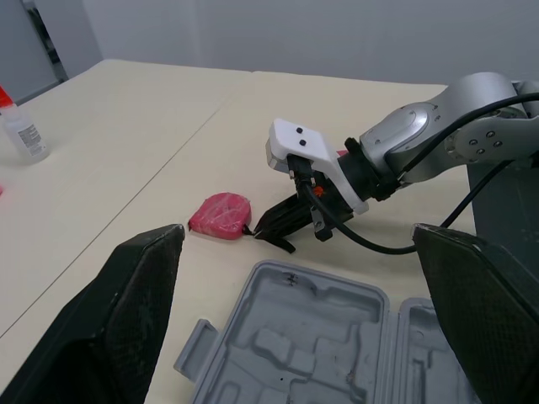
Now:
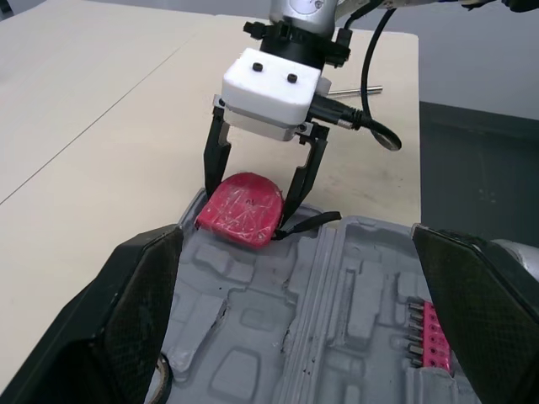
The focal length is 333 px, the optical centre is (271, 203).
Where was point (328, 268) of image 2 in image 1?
[396, 361]
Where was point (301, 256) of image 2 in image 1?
[364, 343]
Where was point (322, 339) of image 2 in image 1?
out of view
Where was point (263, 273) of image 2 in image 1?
[325, 361]
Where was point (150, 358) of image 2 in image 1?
on the gripper
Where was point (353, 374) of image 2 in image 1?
out of view
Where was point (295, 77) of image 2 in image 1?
moved
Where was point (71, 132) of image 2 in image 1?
[123, 198]
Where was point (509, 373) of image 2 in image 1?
on the gripper
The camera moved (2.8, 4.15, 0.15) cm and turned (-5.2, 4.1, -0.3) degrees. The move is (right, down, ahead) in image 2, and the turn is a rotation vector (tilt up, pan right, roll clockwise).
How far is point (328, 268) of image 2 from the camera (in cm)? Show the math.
Match in image 1: (396, 361)
Lens distortion: small
Corrected for the turn = (396, 361) rotated by (5.2, -4.1, 0.3) degrees = (365, 323)
Shift in y = 323 - 268 = 55 px
Pixels from centre = 323 - 203 = 120 px
Depth = (focal length * move down - pixels from centre * move ahead) / shift = (333 * 4.15 - 120 * 0.15) / 55 = (1381.95 - 18) / 55 = 1363.95 / 55 = 24.8 cm
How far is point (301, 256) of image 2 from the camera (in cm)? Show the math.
Match in image 1: (364, 343)
Lens distortion: small
Corrected for the turn = (364, 343) rotated by (5.2, -4.1, 0.3) degrees = (336, 307)
Shift in y = 307 - 256 = 51 px
Pixels from centre = 307 - 203 = 104 px
Depth = (focal length * move down - pixels from centre * move ahead) / shift = (333 * 4.15 - 104 * 0.15) / 51 = (1381.95 - 15.6) / 51 = 1366.35 / 51 = 26.8 cm
